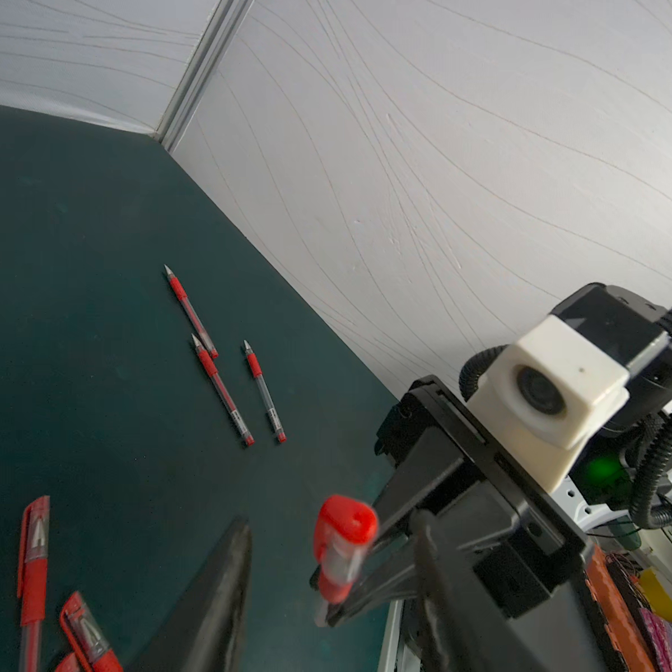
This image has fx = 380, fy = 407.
To get my fingers lined up with the outermost pen at 253,360, which way and how far do I move sideways?
A) left by 97 mm B) right by 97 mm
A) left by 97 mm
remaining fingertip advance to the outermost pen at 253,360?
A) 333 mm B) 182 mm C) 610 mm
A) 333 mm
